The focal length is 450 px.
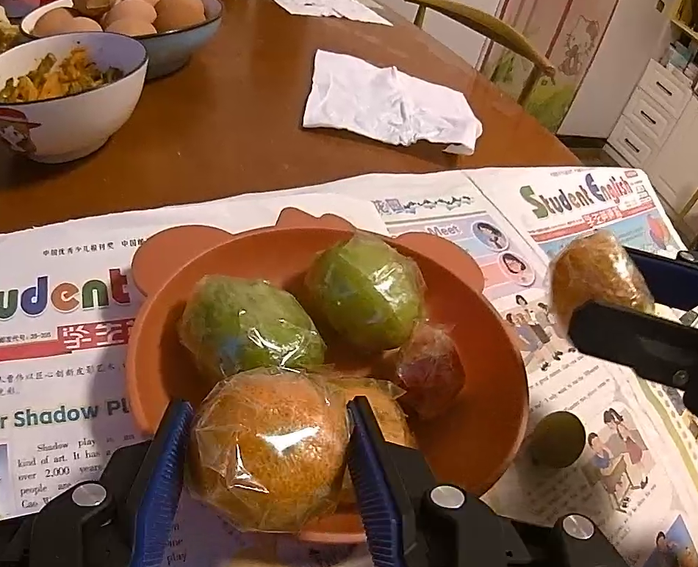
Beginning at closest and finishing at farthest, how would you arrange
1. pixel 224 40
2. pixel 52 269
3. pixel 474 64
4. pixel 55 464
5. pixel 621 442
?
pixel 55 464 → pixel 52 269 → pixel 621 442 → pixel 224 40 → pixel 474 64

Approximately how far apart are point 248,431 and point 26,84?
0.28 meters

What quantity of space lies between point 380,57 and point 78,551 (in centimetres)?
52.1

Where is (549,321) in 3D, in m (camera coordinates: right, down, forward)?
(0.121, 0.021, 0.251)

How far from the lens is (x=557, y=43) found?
1.71 meters

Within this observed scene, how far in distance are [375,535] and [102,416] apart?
11.4 cm

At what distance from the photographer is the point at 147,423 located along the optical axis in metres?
0.12

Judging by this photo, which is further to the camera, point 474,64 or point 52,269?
point 474,64

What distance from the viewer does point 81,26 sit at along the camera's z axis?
272 millimetres

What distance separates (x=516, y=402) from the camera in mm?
172

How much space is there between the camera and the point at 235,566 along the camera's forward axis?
12.4 cm

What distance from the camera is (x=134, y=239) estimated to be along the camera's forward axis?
7.76 inches

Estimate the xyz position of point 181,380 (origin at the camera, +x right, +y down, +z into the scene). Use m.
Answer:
(-0.060, 0.035, 0.154)

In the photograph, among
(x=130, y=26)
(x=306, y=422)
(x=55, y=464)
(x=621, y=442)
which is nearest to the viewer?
(x=306, y=422)

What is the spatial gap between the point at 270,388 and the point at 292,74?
13.81 inches

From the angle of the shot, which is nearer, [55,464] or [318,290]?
[55,464]

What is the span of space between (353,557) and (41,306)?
0.16 metres

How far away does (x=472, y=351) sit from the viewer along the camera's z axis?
7.77 inches

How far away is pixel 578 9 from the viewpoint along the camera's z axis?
158.3cm

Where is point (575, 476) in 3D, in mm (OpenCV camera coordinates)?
(114, 89, 186)

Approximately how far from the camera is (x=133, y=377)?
0.430 feet

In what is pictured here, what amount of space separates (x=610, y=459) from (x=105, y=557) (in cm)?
23.2

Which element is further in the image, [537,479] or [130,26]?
[130,26]
